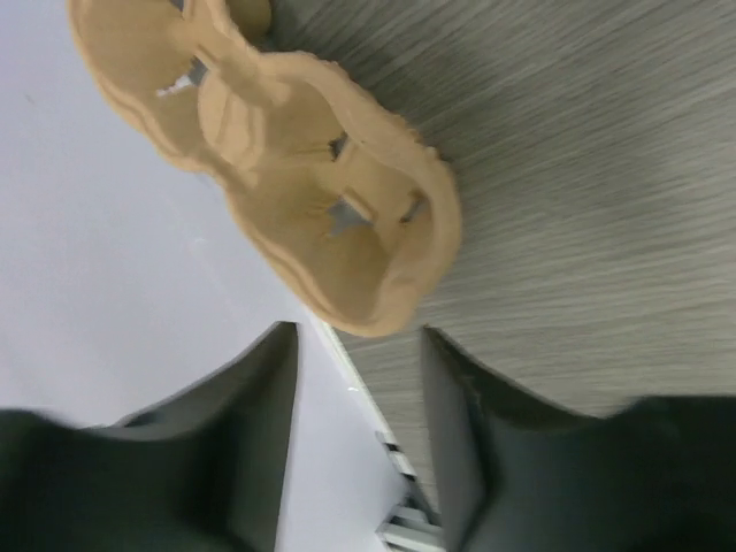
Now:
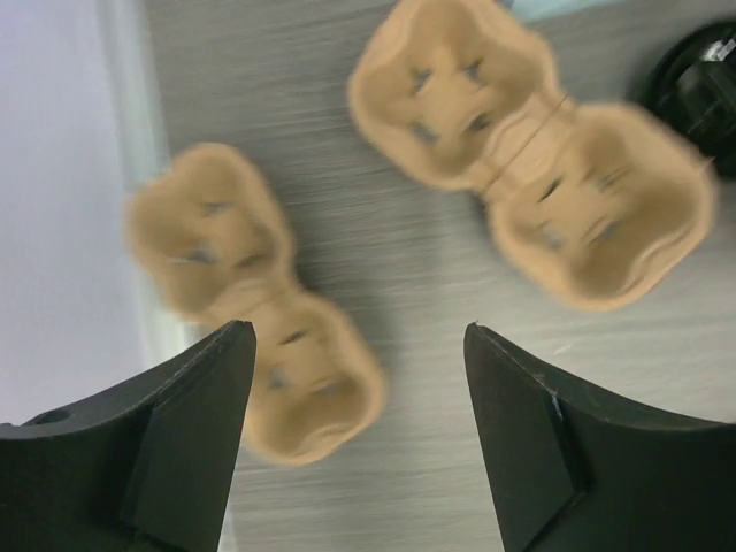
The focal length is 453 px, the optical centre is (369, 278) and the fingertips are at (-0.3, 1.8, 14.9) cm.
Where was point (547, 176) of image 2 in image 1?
out of view
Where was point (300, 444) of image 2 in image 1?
[377, 304]
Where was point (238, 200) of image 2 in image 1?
out of view
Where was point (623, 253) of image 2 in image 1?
out of view
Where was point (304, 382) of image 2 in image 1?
[385, 207]
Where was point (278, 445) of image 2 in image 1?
[352, 310]
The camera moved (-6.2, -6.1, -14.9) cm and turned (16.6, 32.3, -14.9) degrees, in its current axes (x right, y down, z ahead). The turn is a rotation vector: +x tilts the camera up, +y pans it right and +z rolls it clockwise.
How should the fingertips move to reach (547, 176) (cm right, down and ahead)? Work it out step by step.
Match in image 1: out of view, so can't triangulate
Depth by eye ≈ 26.8 cm
Right of the camera ≈ 10.7 cm
Down from the camera ≈ -6.1 cm
From the fingertips = (right, down, depth) - fingertips = (10.7, -6.1, 26.8) - (-0.3, 1.8, 14.9) = (11.0, -7.9, 11.9) cm
Is that point where the fingertips would close? no
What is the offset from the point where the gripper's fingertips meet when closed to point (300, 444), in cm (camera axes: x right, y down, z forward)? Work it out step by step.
Match in image 1: (377, 304)
Lens distortion: small
Corrected for the turn = (377, 304) rotated by (-16.6, -32.3, 14.9) degrees = (55, 424)
Shift in x = 55 - 300 = -245 px
Pixels from centre = 55 - 369 = -314 px
Depth = (focal length · move right - pixels from centre · move ahead) / shift = (453 · (-6.2) - (-314) · (-14.9)) / (-245) = (-2808.6 - 4678.6) / (-245) = -7487.2 / (-245) = 30.6 cm
Right of the camera = (x - centre x) · depth / focal length = (300 - 369) · 30.6 / 453 = -4.7 cm
Down from the camera = (y - centre y) · depth / focal length = (444 - 278) · 30.6 / 453 = 11.2 cm
From the fingertips = (right, down, depth) - fingertips = (-4.7, 11.2, 30.6) - (-0.3, 1.8, 14.9) = (-4.4, 9.4, 15.7) cm
Is that point where the fingertips would close? no
